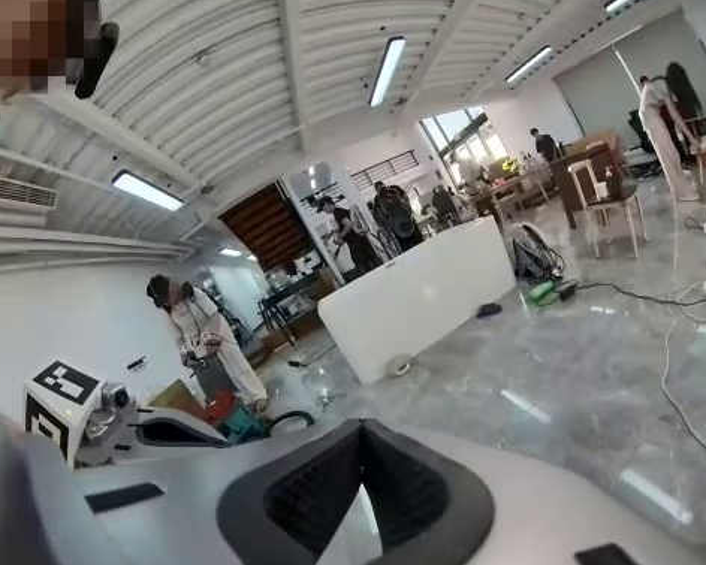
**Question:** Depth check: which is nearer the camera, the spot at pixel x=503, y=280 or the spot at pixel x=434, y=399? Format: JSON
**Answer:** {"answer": "spot at pixel x=434, y=399"}

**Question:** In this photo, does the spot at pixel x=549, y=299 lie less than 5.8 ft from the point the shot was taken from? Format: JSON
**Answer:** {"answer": true}

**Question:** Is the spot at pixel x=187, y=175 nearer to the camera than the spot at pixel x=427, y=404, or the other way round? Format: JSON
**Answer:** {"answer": "spot at pixel x=427, y=404"}

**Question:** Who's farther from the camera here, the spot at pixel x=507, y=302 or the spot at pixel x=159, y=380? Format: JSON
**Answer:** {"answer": "spot at pixel x=159, y=380"}

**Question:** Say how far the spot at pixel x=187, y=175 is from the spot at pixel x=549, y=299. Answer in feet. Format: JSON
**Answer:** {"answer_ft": 12.8}

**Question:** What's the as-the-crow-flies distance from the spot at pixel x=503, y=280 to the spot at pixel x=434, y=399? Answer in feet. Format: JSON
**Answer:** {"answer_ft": 3.7}

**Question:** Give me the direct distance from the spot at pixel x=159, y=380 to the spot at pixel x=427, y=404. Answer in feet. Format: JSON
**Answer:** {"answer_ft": 10.5}

